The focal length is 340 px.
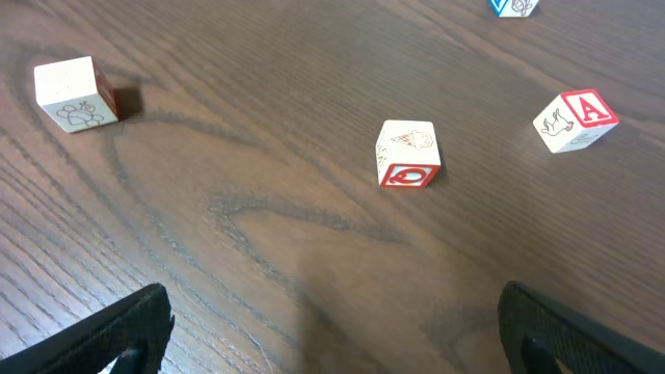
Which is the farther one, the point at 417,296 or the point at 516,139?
the point at 516,139

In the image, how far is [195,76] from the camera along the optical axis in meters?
0.240

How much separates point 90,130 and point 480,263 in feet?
0.828

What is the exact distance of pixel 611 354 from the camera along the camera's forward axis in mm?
59

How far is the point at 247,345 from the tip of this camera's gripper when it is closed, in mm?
91

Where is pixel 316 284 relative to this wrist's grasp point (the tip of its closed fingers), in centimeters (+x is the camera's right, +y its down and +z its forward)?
(-0.7, 1.8, 8.6)

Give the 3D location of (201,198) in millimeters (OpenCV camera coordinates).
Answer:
(-75, 8, 198)

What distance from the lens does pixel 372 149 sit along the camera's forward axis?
224mm

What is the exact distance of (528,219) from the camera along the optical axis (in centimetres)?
21.0

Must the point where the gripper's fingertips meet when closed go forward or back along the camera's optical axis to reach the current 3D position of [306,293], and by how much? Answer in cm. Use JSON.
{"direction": "forward", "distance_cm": 8.4}

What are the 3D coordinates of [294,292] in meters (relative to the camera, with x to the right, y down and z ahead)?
(-0.018, 0.056, 0.178)

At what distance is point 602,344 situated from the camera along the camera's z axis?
0.201 feet

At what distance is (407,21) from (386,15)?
0.064 ft

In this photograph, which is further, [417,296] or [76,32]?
[76,32]

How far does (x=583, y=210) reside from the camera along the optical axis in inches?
8.54

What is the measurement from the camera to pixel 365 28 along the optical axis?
27.9 centimetres

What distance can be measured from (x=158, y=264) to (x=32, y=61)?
0.594 ft

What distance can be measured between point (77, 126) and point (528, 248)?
0.936 feet

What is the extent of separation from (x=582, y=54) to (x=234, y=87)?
0.295 metres

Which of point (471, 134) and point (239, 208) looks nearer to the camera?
point (239, 208)

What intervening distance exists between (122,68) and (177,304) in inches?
6.85

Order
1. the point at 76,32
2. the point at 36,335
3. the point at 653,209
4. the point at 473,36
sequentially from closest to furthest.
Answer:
the point at 36,335 < the point at 653,209 < the point at 76,32 < the point at 473,36

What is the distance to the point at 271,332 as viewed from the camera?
168mm

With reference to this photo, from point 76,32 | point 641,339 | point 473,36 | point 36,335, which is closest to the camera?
point 36,335

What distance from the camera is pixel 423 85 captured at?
256 millimetres

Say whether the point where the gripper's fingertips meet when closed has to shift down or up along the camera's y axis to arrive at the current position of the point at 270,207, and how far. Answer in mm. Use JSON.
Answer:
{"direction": "up", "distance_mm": 22}

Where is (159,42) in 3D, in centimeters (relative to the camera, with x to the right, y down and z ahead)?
(-12.8, -10.8, 25.2)
